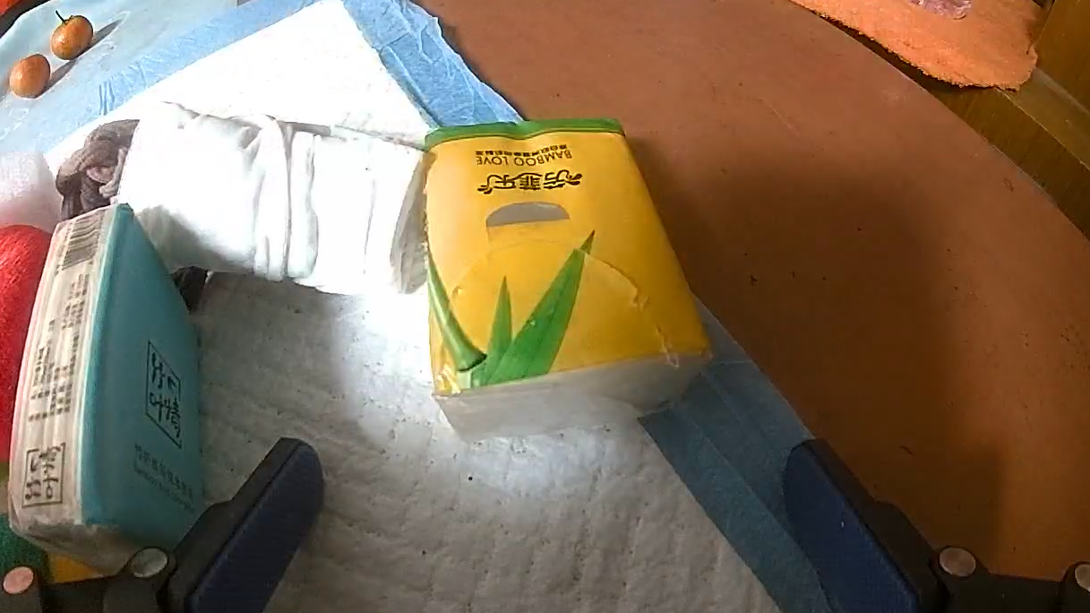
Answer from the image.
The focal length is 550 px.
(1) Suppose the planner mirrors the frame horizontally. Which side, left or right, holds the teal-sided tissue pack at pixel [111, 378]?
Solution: Right
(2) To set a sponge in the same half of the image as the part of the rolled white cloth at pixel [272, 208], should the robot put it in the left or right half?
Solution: Left
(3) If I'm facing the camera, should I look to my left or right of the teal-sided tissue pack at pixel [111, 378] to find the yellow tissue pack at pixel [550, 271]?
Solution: Left
